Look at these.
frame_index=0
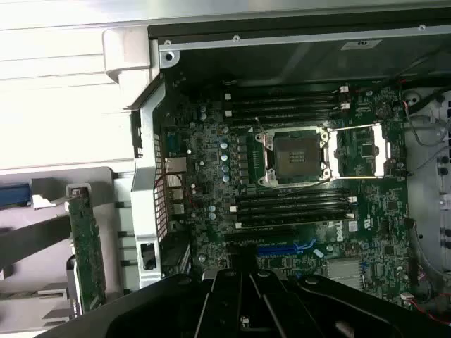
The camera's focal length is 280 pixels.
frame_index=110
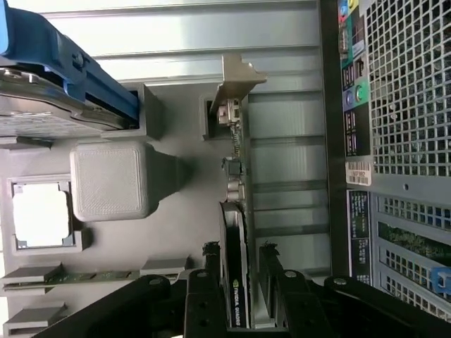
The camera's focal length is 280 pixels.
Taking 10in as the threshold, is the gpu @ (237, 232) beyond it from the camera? no
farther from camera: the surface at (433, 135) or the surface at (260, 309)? surface at (260, 309)
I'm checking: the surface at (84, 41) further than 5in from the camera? yes
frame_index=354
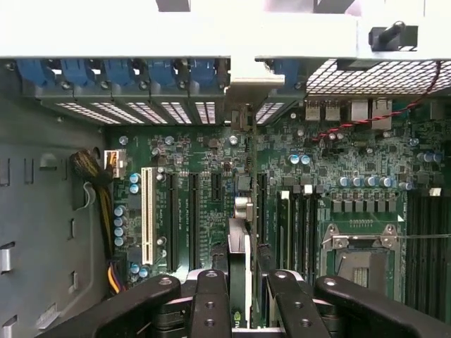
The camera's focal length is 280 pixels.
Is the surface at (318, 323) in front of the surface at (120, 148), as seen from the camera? yes
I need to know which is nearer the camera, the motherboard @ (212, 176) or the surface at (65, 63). surface at (65, 63)
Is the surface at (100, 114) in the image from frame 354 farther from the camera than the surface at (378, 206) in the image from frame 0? no
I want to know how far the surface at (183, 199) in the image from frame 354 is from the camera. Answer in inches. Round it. 10
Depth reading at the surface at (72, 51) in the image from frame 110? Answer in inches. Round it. 4
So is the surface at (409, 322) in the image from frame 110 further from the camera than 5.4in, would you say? no
